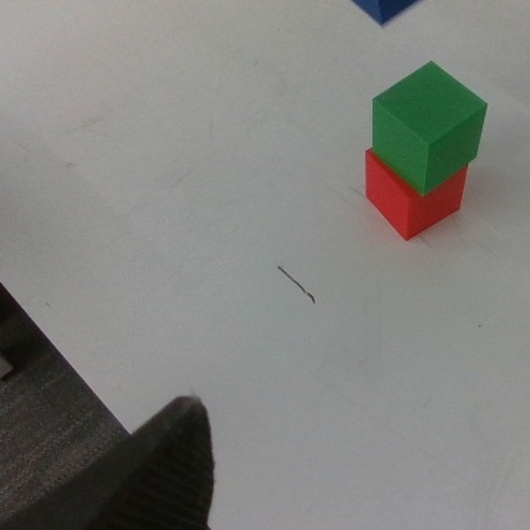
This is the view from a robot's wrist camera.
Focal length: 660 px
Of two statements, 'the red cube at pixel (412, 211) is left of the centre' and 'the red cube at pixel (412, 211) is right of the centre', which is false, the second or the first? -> the first
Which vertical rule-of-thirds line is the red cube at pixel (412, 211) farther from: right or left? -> left
